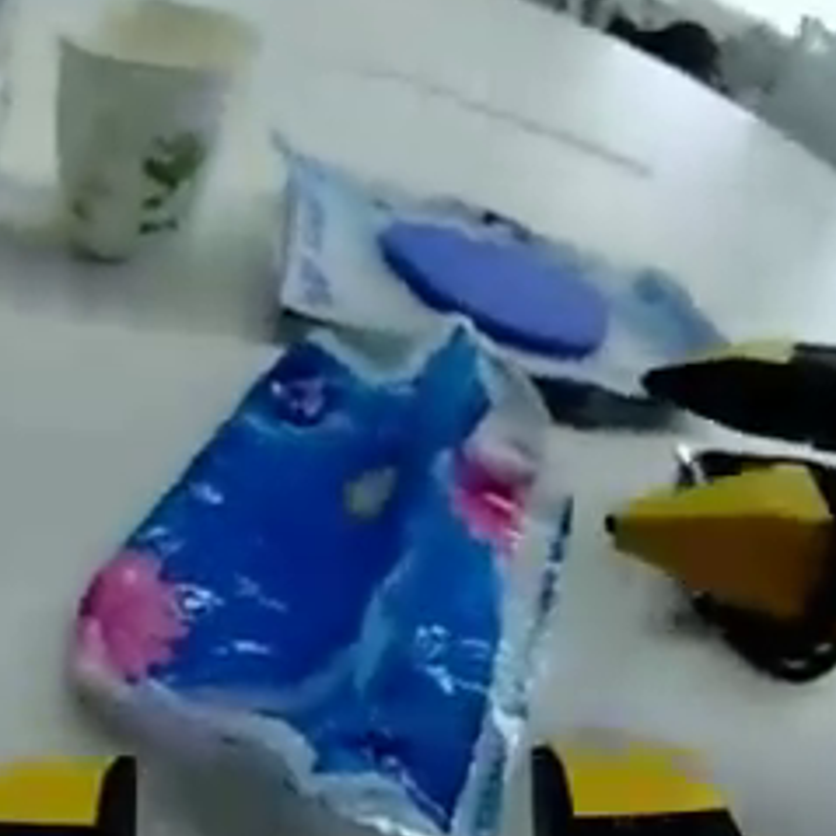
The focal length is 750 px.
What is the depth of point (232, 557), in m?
0.18
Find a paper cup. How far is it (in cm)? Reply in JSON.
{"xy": [148, 78], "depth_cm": 19.1}
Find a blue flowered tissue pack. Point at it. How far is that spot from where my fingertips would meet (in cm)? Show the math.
Where the fingertips would meet: at (298, 728), depth ≈ 12.4 cm
Blue flowered tissue pack: at (327, 610), depth ≈ 17.6 cm
Ahead = object depth - fingertip depth = 17.6 - 12.4 = 5.2 cm
Right of the fingertips ≈ 0.6 cm
Down from the fingertips ≈ -1.0 cm
Straight-line distance = √(ahead² + right² + down²) = √(5.2² + 0.6² + (-1.0)²) = 5.3 cm
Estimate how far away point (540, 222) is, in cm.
38.3
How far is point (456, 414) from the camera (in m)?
0.19
